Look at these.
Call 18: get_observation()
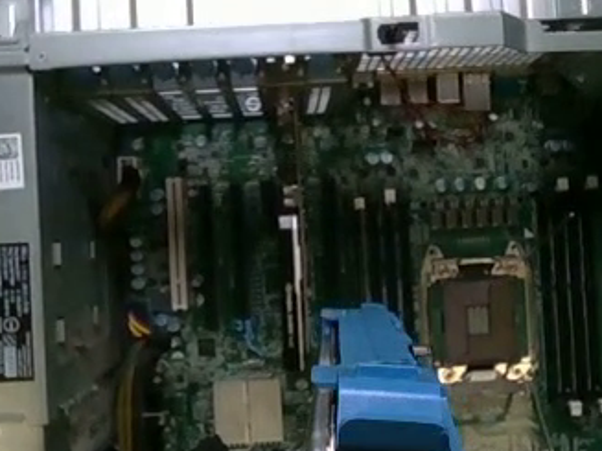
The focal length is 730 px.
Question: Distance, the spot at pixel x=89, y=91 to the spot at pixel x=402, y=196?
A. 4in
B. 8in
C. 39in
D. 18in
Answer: B

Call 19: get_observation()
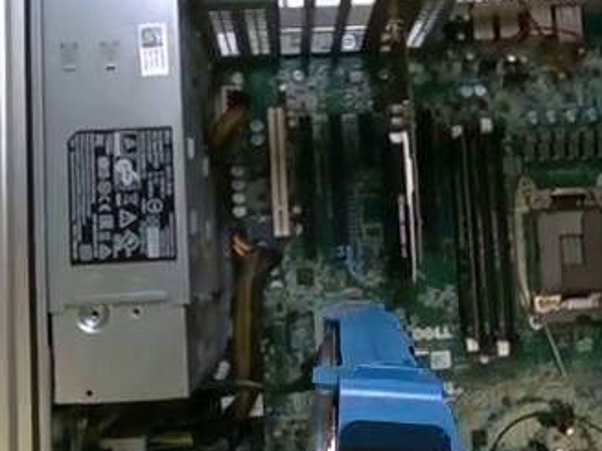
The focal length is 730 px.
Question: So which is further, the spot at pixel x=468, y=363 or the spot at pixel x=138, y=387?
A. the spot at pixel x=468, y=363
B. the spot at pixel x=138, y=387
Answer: A

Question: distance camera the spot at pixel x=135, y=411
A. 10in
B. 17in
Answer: B

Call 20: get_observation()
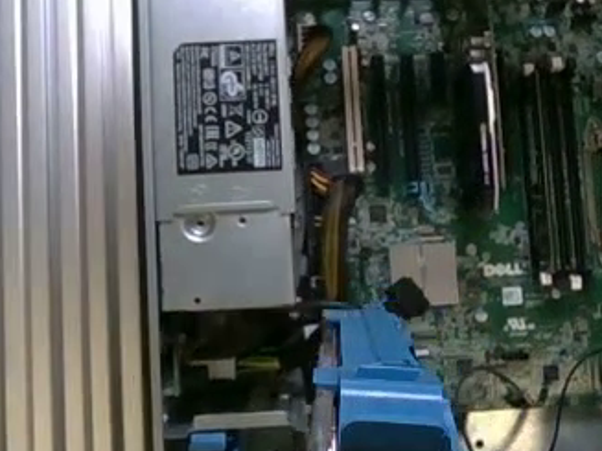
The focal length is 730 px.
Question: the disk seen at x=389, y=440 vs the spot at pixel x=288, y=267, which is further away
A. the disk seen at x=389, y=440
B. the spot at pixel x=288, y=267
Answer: B

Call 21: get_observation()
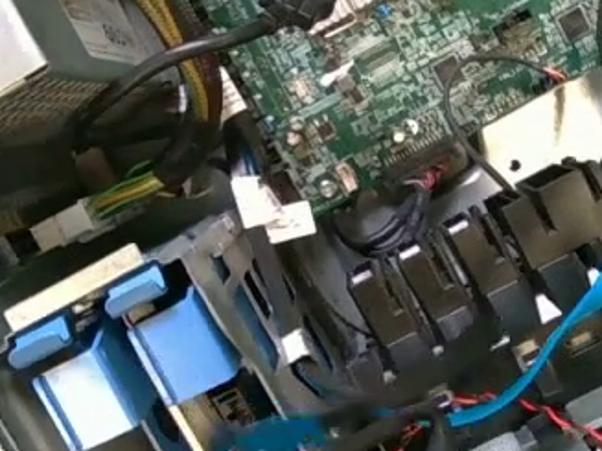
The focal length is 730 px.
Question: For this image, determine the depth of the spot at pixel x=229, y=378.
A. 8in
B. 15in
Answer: A

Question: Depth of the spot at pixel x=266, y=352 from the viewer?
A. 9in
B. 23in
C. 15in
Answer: A

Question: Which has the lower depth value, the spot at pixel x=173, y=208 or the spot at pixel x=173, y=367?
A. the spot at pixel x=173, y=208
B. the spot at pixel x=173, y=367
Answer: B

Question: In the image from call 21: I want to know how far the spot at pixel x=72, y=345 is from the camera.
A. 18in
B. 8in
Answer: B

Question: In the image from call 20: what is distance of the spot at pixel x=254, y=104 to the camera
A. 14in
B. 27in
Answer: A

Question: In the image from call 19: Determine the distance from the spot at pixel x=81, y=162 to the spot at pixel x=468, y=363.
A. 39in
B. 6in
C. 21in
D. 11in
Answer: D

